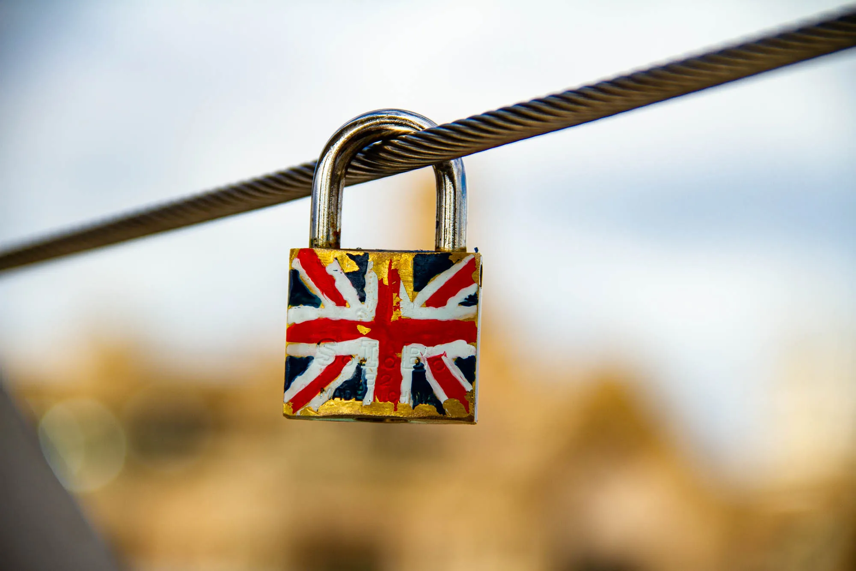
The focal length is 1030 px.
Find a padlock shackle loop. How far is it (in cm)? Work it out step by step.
Location: (360, 142)
Endpoints: (316, 165), (465, 196)
Span in the image = sqrt((465 - 316)^2 + (196 - 165)^2) = 152 px
True span: about 3.3 cm
Distance from the camera = focal length * true span / span in the image = 1030 * 3.3 / 152 = 22.4 cm
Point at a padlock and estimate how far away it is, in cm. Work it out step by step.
Location: (383, 303)
Endpoints: (381, 110), (383, 421)
Span in the image = sqrt((383 - 381)^2 + (421 - 110)^2) = 311 px
True span: about 6.3 cm
Distance from the camera = focal length * true span / span in the image = 1030 * 6.3 / 311 = 20.9 cm
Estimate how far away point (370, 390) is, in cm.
20.7
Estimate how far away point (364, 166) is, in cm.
21.7
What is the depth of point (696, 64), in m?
0.172
